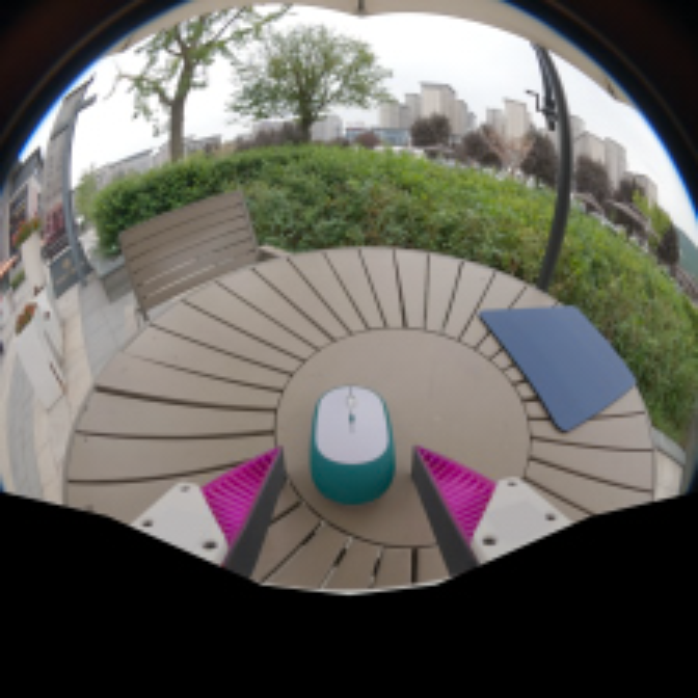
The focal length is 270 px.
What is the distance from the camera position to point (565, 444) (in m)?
0.191

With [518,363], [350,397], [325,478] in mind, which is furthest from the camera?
[518,363]

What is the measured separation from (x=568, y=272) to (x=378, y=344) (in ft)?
5.013

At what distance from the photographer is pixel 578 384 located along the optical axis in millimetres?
239

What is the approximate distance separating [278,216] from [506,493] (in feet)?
7.653

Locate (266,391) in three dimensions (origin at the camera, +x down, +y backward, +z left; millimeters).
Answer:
(41, -250, 79)

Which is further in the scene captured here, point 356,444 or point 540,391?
point 540,391

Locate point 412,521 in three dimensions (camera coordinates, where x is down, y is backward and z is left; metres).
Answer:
(0.120, -0.157, -0.044)

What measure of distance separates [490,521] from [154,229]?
96.7 centimetres

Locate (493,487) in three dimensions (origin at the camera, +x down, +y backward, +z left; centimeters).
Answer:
(6.1, -9.5, -6.3)

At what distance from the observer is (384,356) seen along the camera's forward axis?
287mm

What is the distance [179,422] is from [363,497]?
182 millimetres

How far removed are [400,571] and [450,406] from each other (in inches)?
6.01

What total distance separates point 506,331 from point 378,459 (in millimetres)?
258

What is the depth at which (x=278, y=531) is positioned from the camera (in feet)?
0.497

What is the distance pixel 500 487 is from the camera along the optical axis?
0.093 metres

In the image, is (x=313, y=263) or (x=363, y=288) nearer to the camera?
(x=363, y=288)

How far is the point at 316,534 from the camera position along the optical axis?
0.499 feet

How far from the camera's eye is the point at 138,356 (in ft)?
0.924

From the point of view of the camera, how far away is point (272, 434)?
21.4 centimetres

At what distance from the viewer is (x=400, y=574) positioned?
0.127 meters

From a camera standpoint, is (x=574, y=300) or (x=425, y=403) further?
(x=574, y=300)

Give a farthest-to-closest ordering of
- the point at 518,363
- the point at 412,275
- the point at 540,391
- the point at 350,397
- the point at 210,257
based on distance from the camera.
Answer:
1. the point at 210,257
2. the point at 412,275
3. the point at 518,363
4. the point at 540,391
5. the point at 350,397
